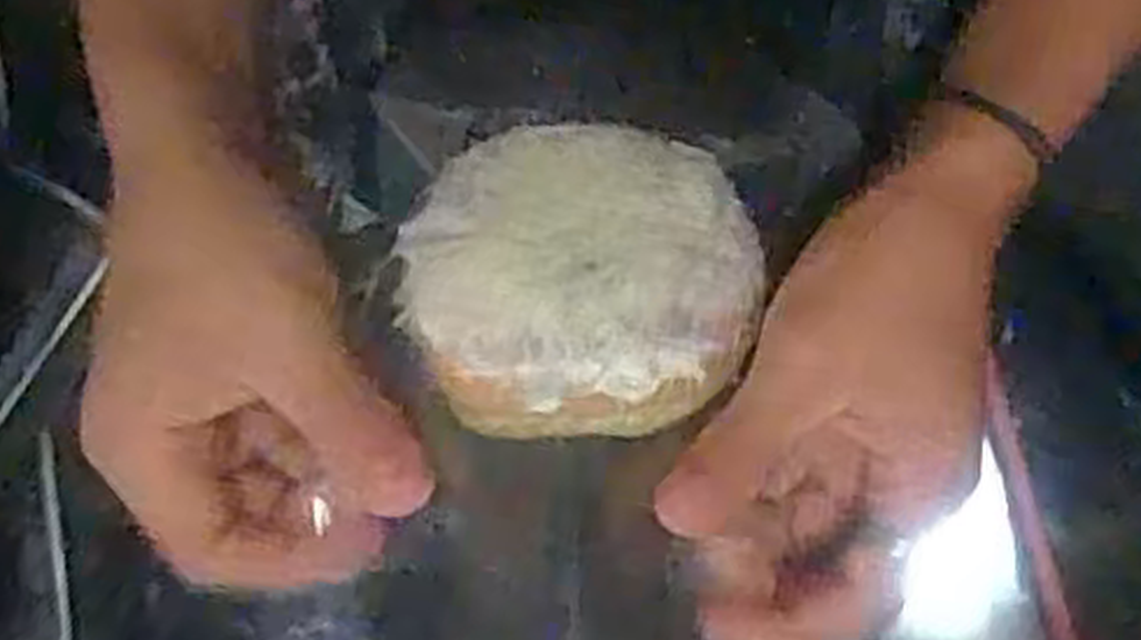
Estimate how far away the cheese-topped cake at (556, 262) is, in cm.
37.2
